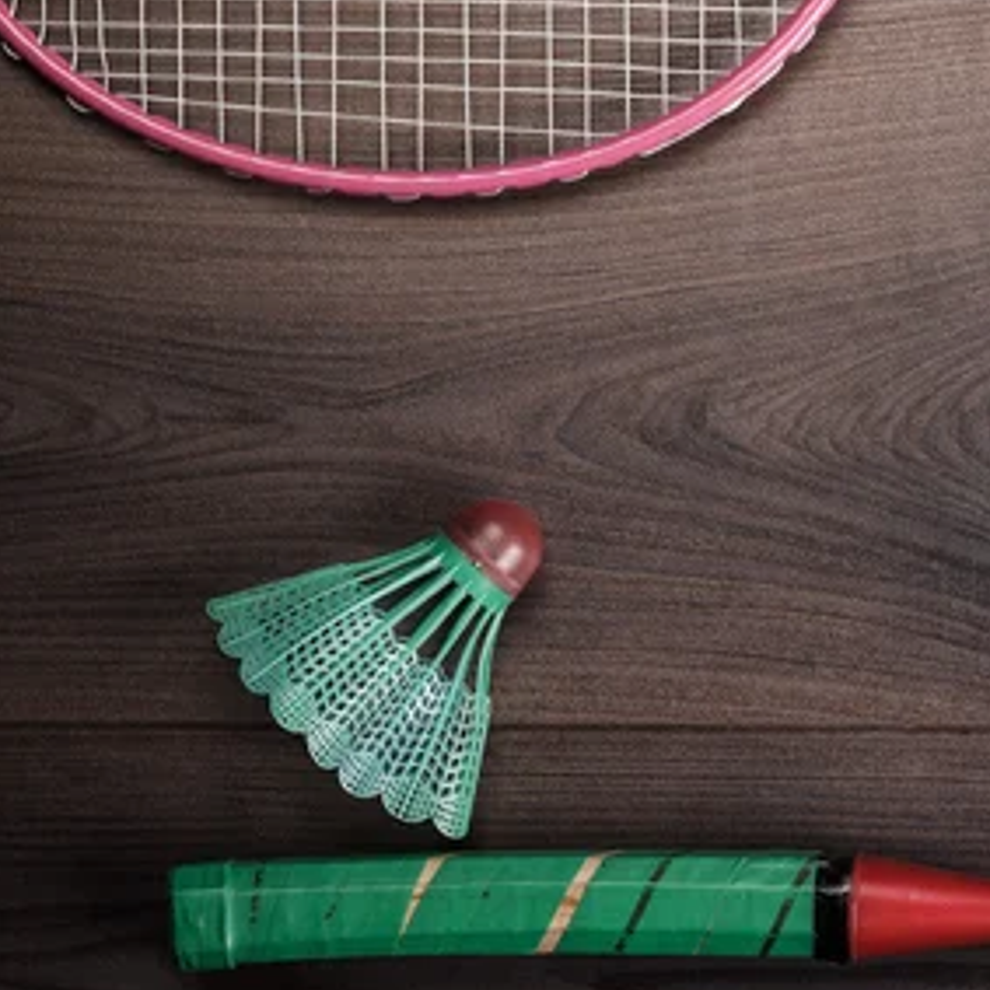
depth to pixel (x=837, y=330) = 33.5 inches
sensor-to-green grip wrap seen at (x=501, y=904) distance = 31.6 inches
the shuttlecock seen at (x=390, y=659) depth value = 32.7 inches
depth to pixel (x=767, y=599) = 33.5 inches
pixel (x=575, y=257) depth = 33.5 inches
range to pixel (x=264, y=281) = 33.4 inches
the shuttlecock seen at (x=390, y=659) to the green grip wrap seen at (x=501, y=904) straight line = 2.6 inches
